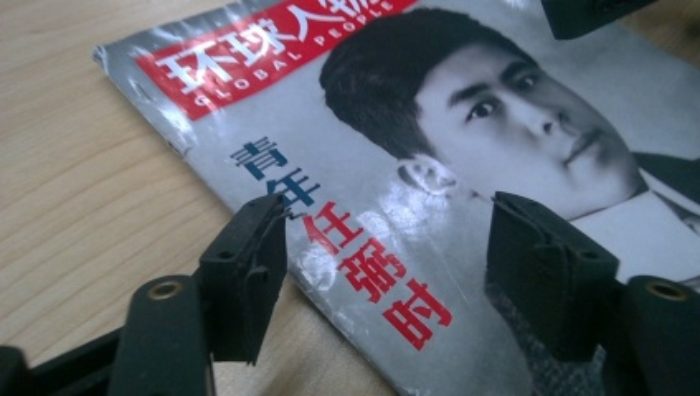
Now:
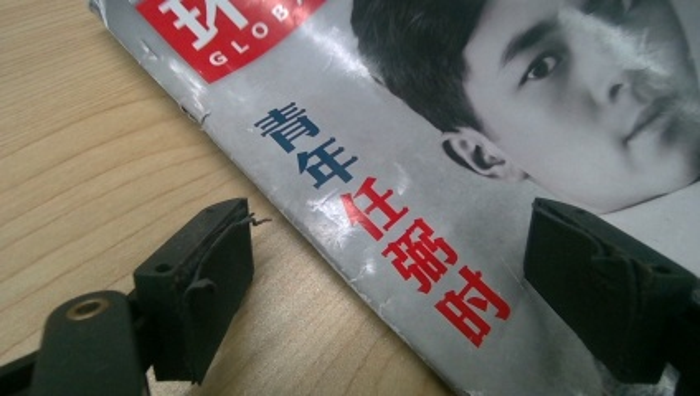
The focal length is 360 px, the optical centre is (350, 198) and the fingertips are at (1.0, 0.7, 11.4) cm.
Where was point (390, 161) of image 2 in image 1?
[348, 188]
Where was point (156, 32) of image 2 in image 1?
[150, 79]
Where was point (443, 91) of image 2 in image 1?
[399, 126]
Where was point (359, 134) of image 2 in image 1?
[322, 165]
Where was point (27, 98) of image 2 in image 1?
[44, 141]
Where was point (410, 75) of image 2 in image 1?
[369, 114]
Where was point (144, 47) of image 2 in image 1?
[138, 91]
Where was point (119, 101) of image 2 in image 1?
[120, 139]
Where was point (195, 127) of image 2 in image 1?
[179, 160]
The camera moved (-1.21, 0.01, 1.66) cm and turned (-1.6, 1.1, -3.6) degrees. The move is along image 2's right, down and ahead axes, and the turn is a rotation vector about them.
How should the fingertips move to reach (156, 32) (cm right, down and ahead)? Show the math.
Match in image 1: (150, 79)
Lens distortion: small, but the parallax is too slight for a reliable depth
Estimated depth ≈ 13.4 cm
Right of the camera = (x − centre x) × depth ÷ focal length = (156 − 350) × 13.4 ÷ 360 = -7.2 cm
Down from the camera = (y − centre y) × depth ÷ focal length = (32 − 198) × 13.4 ÷ 360 = -6.2 cm
From the fingertips = (right, down, depth) − fingertips = (-7.2, -6.2, 13.4) − (1.0, 0.7, 11.4) = (-8.2, -6.9, 2.0) cm
Would the fingertips close on that exact spot? no
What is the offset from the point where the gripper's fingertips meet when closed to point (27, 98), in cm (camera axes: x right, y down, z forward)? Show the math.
Match in image 1: (44, 141)
Lens distortion: small
Without the rotation = (44, 141) rotated by (1.6, -1.1, 3.6) degrees = (35, 110)
Parallax in y = 110 − 98 = 12 px
Pixels from centre = 110 − 198 = -88 px
Depth = (focal length × move down − pixels from centre × move ahead) ÷ parallax = (360 × 0.01 − (-88) × 1.66) ÷ 12 = (3.6 − (-146.08)) ÷ 12 = 149.68 ÷ 12 = 12.5 cm
Right of the camera ≈ -11.4 cm
Down from the camera ≈ -3.5 cm
From the fingertips = (right, down, depth) − fingertips = (-11.4, -3.5, 12.5) − (1.0, 0.7, 11.4) = (-12.4, -4.2, 1.1) cm
Would the fingertips close on that exact spot? no
